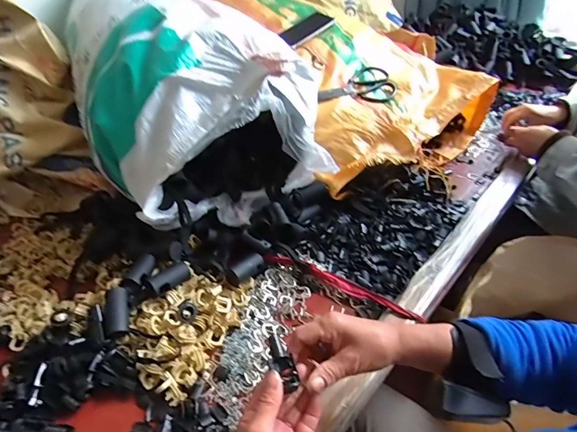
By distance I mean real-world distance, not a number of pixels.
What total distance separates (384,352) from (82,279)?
0.517m

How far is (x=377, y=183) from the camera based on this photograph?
27.57 inches

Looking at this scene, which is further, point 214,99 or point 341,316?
point 214,99

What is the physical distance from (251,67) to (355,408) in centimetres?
46.7

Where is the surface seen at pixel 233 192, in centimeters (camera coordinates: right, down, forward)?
(-9.9, -4.3, 63.2)

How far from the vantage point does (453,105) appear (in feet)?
2.618

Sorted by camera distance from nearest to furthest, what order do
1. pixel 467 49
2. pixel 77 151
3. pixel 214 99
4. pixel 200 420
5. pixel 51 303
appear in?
pixel 200 420 < pixel 214 99 < pixel 51 303 < pixel 77 151 < pixel 467 49

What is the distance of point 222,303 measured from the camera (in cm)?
53.7

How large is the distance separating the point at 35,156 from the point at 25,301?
1.020ft

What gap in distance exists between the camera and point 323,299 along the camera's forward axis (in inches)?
22.29

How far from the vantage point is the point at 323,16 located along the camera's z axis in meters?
0.918

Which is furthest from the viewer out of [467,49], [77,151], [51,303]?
[467,49]

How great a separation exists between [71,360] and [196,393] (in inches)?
6.66

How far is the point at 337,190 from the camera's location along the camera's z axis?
0.693 metres

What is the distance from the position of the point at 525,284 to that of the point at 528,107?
465 mm

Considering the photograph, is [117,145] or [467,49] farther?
[467,49]

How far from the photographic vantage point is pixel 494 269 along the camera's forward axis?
632 mm

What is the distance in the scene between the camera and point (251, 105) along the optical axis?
0.499 metres

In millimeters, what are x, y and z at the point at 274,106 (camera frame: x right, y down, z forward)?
(-22, -166, 534)

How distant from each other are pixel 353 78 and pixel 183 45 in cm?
43.3

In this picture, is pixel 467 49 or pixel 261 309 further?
pixel 467 49

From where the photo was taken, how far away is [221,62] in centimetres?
51.0

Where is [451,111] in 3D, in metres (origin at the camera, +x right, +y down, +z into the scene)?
(0.357, -0.231, 0.794)
